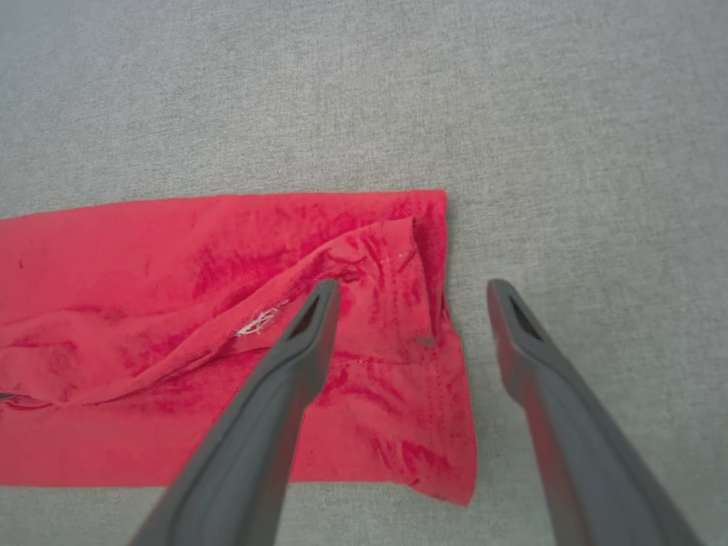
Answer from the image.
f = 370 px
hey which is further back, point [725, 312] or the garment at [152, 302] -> The garment at [152, 302] is further.
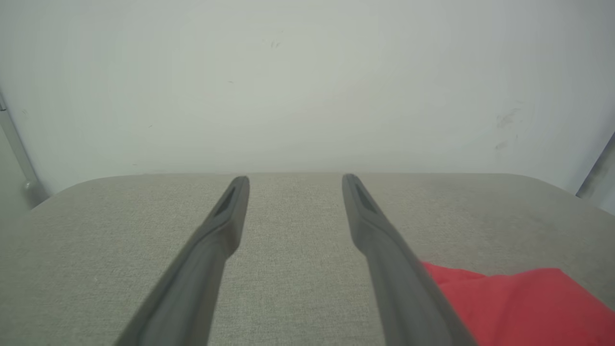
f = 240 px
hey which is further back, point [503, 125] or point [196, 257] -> Point [503, 125] is further.
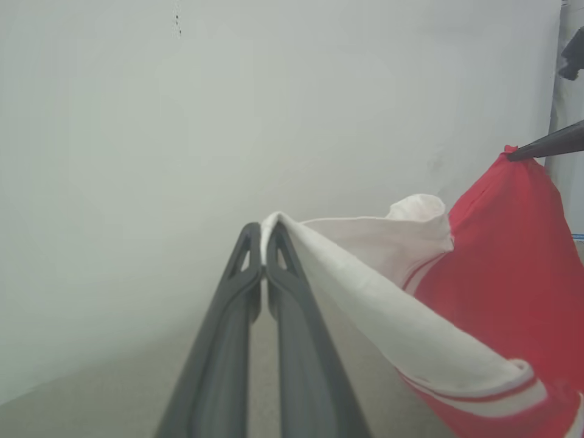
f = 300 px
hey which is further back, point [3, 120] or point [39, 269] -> Point [39, 269] is further.
